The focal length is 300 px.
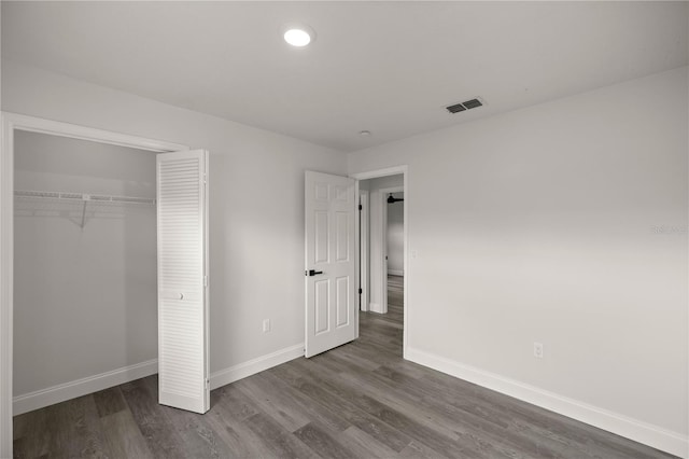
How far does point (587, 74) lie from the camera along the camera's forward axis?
2.12 meters

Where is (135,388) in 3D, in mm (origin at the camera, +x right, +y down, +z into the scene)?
(-1996, 1514, 2875)

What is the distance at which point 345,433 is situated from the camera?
223cm

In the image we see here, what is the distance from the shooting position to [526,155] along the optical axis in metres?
2.70

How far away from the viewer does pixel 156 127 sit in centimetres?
257

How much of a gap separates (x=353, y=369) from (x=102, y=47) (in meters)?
3.37

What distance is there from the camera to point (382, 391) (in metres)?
2.82

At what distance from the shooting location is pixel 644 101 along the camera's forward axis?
2.16 meters

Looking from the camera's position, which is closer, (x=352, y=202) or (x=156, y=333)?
(x=156, y=333)

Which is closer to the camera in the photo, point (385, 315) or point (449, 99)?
point (449, 99)

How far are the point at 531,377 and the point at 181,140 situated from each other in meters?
3.75

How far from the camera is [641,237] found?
2170 mm

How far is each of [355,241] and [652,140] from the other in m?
3.00

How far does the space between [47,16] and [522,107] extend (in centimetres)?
332

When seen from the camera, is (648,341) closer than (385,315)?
Yes

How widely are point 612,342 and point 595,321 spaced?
16cm

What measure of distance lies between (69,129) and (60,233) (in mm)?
1083

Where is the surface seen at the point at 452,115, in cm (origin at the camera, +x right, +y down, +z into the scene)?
(103, -109, 288)

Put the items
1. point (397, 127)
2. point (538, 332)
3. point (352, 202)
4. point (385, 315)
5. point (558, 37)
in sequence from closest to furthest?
point (558, 37) < point (538, 332) < point (397, 127) < point (352, 202) < point (385, 315)

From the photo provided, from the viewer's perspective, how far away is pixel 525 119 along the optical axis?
2689mm

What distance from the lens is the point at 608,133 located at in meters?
2.30

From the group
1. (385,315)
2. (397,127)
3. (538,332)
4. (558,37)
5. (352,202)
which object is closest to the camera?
(558,37)

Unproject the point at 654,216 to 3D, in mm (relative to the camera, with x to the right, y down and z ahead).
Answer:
(2177, -95, 2121)
